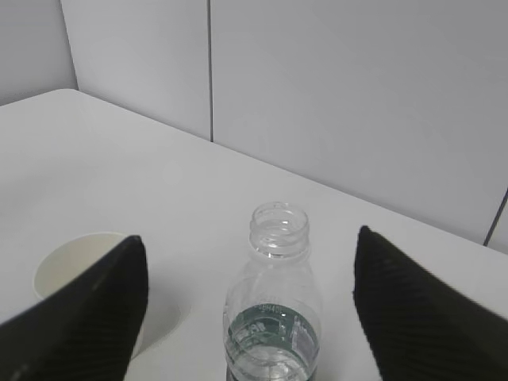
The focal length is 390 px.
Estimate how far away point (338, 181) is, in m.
0.533
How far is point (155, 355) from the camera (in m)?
0.322
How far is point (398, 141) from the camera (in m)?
0.459
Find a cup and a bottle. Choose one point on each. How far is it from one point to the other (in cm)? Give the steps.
Cup: pixel (67, 265), depth ≈ 30.0 cm
Bottle: pixel (274, 317), depth ≈ 21.1 cm
Offset in the image plane ≈ 15.4 cm
Depth offset = 30.0 - 21.1 = 8.9 cm
Total distance = sqrt(offset in the image plane^2 + depth offset^2) = sqrt(15.4^2 + 8.9^2) = 17.8 cm
